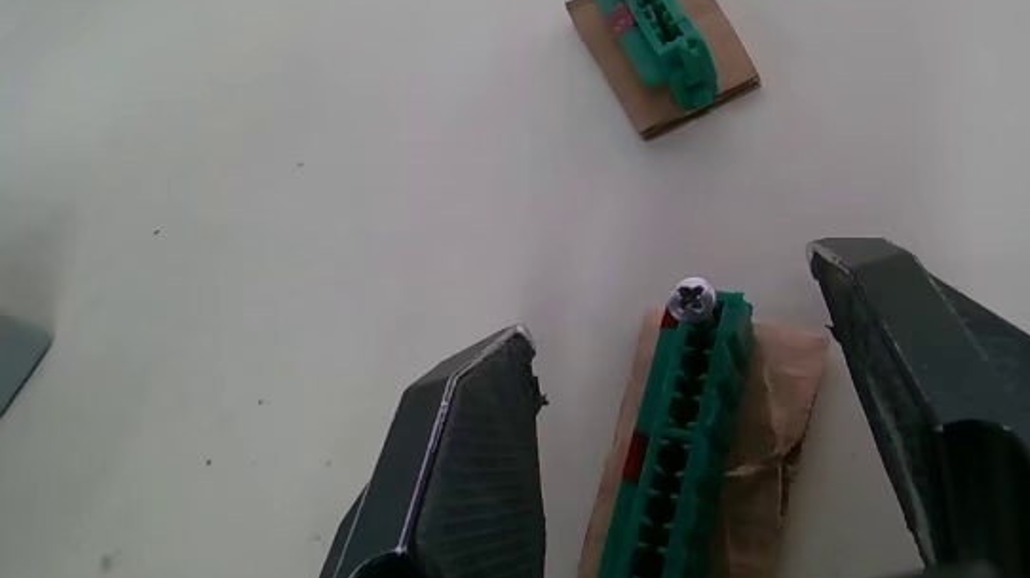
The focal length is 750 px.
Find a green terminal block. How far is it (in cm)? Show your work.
Pixel: (666, 514)
Opposite edges: (630, 452), (723, 472)
Apparent size = sqrt((723 - 630)^2 + (472 - 452)^2) = 95 px
Actual size: about 1.2 cm
Distance = focal length * actual size / apparent size = 750 * 1.2 / 95 = 9.5 cm
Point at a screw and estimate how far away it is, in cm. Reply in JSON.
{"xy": [694, 299], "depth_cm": 10.8}
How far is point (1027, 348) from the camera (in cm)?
6.8
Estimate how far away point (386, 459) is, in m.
0.075
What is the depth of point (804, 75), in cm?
13.4
